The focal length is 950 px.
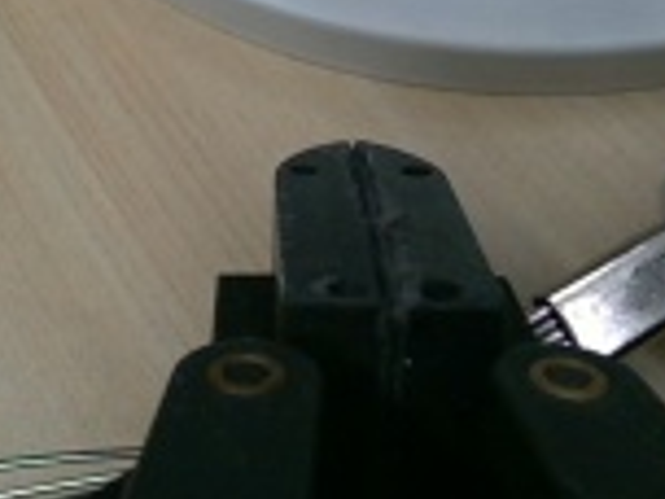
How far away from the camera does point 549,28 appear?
0.126 metres

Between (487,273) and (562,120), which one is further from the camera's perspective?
(562,120)

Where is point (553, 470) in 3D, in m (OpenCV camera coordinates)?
(0.014, 0.014, 0.064)

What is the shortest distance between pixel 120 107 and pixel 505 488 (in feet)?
0.289

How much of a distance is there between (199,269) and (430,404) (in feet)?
0.196

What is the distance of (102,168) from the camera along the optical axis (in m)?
0.135

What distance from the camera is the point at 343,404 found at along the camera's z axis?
7.8cm

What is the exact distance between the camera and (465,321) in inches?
3.02

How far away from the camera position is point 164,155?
0.135 meters

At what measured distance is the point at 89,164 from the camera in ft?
0.445

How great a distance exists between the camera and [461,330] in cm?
7.7

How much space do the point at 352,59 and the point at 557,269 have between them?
4.0 cm

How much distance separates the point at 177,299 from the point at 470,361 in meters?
0.061

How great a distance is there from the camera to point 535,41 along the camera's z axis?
0.125 meters

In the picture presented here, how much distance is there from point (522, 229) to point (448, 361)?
2.22 inches

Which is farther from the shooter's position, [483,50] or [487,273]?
[483,50]

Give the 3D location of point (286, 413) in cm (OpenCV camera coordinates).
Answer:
(-0.3, 1.1, 6.8)

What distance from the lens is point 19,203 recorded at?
0.135 m

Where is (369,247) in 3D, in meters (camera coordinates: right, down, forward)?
(0.003, 0.000, 0.085)

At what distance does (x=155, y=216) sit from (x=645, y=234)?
2.54 inches
